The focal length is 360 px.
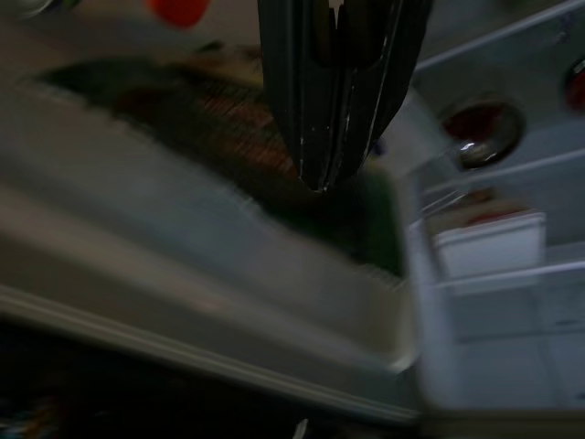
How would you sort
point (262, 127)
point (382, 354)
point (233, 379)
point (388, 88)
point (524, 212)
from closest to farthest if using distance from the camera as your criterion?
point (388, 88)
point (262, 127)
point (233, 379)
point (382, 354)
point (524, 212)

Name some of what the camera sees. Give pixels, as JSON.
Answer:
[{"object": "orange-capped bottle", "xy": [181, 10]}, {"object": "bag", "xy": [239, 136]}]

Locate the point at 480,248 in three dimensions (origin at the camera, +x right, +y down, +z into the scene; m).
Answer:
(0.299, 0.036, 0.575)

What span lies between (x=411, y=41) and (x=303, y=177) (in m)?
0.042

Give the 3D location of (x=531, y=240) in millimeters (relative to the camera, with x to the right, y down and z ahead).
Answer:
(368, 22, 553)

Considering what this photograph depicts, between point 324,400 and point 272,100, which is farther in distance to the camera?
point 324,400

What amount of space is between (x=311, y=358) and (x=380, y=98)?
8.98 inches

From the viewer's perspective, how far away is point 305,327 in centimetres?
27.3

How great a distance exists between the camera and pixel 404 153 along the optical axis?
0.367m

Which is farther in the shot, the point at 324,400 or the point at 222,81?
the point at 324,400

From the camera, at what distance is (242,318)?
0.237 metres

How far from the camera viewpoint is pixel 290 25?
6.6 cm

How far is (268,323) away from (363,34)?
0.213 m

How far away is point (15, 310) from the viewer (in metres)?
0.152

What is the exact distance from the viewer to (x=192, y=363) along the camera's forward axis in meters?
0.205

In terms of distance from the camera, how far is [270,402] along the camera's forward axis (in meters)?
0.242

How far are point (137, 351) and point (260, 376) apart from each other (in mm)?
82

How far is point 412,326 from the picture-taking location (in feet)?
1.081
